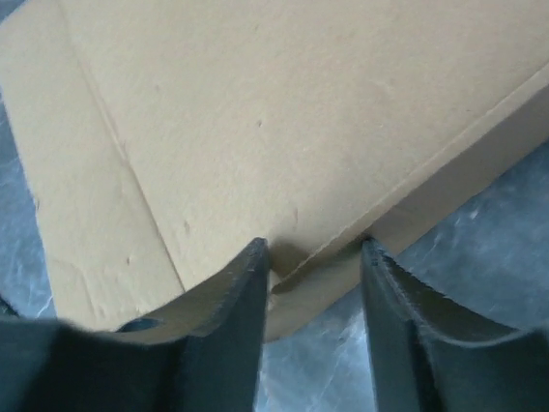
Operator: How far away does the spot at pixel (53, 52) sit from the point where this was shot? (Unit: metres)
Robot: 0.25 m
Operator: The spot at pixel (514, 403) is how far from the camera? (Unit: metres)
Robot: 0.04 m
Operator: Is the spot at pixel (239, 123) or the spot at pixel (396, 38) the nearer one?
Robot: The spot at pixel (396, 38)
